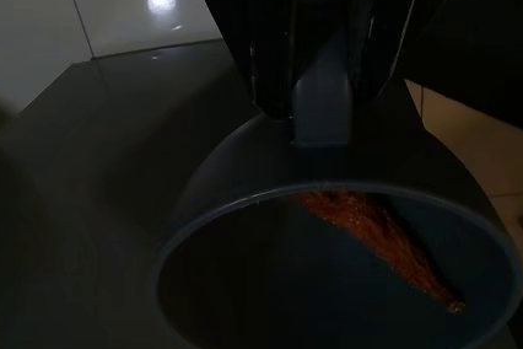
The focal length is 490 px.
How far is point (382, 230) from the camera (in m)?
0.136
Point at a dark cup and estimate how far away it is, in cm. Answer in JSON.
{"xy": [264, 286], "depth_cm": 16.8}
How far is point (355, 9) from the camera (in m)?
0.073
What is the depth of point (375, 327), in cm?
15.8
